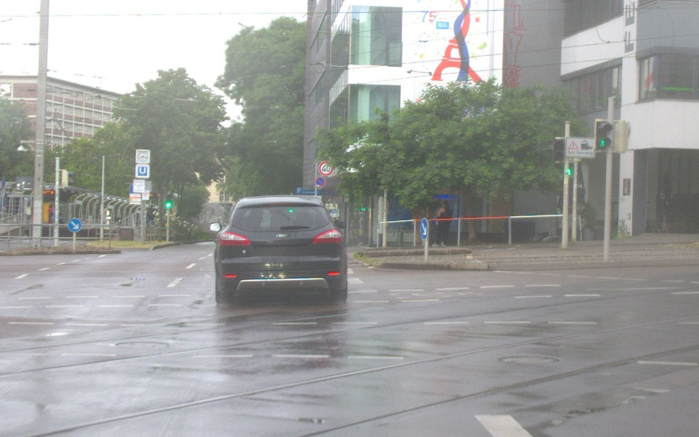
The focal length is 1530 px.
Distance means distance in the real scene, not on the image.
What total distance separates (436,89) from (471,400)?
164ft

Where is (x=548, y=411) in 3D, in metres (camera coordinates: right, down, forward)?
(1.45, 1.39, 11.08)

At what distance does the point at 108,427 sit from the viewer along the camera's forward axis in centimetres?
1002

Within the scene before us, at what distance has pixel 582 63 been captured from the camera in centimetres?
5918

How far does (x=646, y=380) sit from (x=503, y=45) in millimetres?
48816

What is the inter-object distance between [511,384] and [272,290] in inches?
325

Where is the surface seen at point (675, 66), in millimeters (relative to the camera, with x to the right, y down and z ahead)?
(10358, -4811, 48600)

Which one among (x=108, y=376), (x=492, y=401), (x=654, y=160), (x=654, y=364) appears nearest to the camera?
(x=492, y=401)

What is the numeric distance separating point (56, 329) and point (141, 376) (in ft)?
15.2

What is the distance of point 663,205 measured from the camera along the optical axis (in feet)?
194

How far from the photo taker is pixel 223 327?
17.1 m

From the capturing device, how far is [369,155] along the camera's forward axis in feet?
199

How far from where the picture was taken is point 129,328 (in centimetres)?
1757

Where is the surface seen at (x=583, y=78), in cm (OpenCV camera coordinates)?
(902, -537, 5896)

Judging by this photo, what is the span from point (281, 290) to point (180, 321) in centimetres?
259

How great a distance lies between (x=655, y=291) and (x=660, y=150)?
2974 cm

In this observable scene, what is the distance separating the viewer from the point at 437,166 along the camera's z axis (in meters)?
52.7

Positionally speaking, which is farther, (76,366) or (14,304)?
(14,304)

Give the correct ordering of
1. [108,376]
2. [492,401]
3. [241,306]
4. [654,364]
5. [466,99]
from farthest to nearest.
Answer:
1. [466,99]
2. [241,306]
3. [654,364]
4. [108,376]
5. [492,401]

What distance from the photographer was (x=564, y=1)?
6219 centimetres

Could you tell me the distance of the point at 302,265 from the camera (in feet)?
64.2

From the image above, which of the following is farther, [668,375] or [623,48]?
[623,48]
